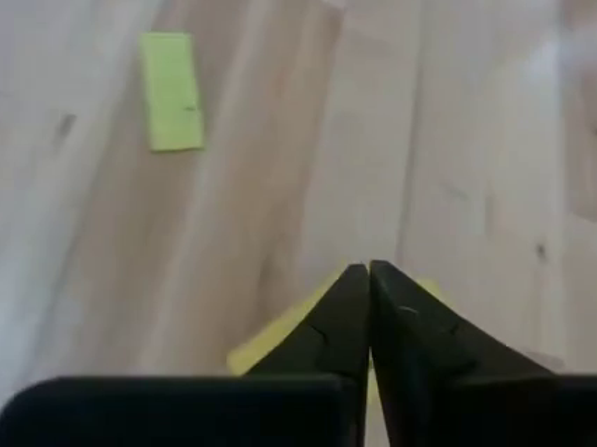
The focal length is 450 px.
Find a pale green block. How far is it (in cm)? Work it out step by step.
Location: (167, 48)
Endpoints: (146, 93), (197, 88)
Span in the image = √((197 - 146)² + (93 - 88)²) = 51 px
Actual span ≈ 2.0 cm
Distance = focal length · actual span / span in the image = 450 · 2.0 / 51 = 17.6 cm
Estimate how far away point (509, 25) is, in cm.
27.0
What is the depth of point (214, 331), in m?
0.16
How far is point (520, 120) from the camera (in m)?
0.25
